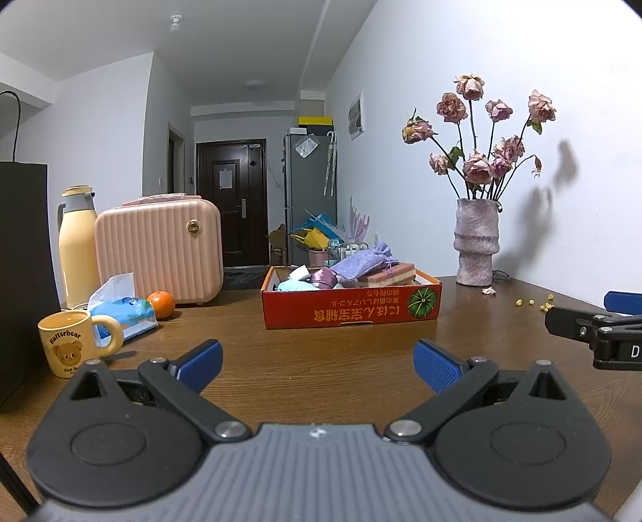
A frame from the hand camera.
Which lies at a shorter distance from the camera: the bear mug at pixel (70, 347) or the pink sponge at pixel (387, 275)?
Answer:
bear mug
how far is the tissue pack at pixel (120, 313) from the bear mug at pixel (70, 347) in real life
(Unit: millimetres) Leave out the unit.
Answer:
138
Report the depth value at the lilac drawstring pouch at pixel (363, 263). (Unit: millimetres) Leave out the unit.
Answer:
577
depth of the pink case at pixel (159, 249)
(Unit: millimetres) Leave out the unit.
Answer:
591
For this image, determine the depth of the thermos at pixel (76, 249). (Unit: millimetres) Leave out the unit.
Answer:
549
